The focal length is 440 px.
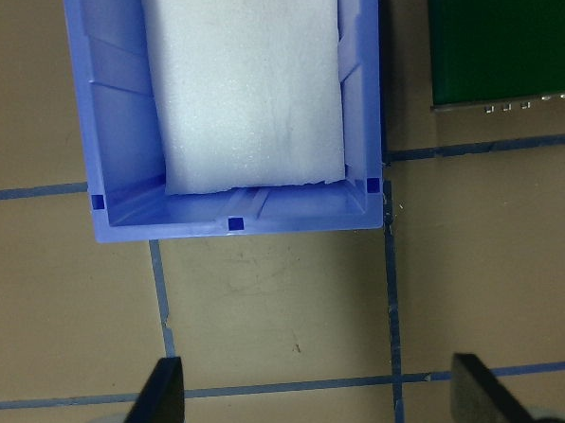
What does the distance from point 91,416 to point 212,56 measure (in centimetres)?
41.4

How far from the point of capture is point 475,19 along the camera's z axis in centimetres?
33.8

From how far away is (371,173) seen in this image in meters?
0.295

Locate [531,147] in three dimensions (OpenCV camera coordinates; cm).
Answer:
(24.0, -6.2, 42.4)

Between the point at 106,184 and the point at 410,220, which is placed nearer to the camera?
the point at 106,184

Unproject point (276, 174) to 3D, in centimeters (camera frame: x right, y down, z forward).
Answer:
(-0.6, -3.4, 40.2)

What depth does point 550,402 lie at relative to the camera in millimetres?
476

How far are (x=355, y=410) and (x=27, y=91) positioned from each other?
47.3 centimetres

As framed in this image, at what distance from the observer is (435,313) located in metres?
0.459

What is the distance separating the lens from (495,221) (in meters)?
0.439

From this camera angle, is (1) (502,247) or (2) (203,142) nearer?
(2) (203,142)

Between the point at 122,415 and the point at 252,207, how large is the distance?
0.320 metres

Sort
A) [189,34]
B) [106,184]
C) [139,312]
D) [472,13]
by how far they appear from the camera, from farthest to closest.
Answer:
[139,312]
[189,34]
[472,13]
[106,184]

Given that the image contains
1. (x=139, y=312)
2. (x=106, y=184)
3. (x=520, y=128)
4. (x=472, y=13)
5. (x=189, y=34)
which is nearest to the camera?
(x=106, y=184)

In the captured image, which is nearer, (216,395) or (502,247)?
(502,247)

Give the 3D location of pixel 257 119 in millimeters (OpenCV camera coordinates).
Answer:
(-23, -83, 394)

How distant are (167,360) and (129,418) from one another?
0.030m

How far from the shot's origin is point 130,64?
0.353m

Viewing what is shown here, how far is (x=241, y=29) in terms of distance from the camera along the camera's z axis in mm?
379

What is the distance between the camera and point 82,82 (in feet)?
0.956

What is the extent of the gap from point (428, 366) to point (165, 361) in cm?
40.1

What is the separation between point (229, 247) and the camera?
0.452 metres

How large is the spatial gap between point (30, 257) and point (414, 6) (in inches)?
17.96
